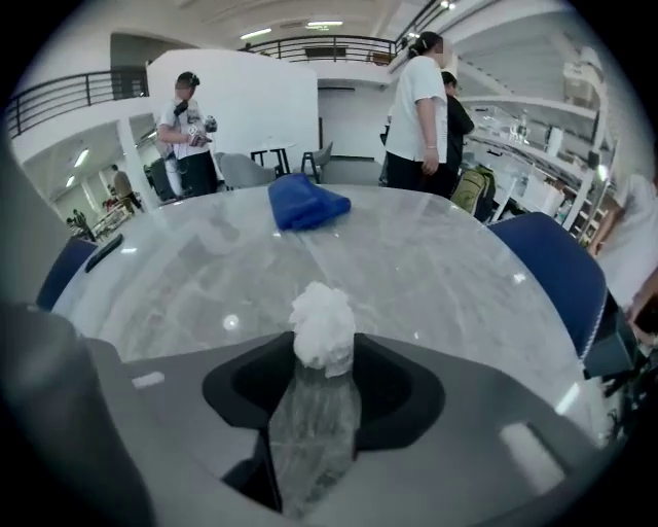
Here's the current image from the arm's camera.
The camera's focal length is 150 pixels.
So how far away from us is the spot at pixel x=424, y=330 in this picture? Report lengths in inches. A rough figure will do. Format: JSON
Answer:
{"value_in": 5}
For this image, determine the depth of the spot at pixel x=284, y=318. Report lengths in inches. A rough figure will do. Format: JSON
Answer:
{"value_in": 5}
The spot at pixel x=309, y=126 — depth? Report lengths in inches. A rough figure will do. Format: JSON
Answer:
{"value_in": 91}
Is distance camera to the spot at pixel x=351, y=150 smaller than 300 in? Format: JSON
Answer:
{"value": true}
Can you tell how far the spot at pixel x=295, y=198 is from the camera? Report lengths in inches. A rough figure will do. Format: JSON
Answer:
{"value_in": 9}
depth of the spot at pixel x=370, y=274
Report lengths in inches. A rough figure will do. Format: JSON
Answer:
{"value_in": 7}
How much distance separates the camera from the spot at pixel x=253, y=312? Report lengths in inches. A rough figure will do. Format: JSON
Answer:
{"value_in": 5}
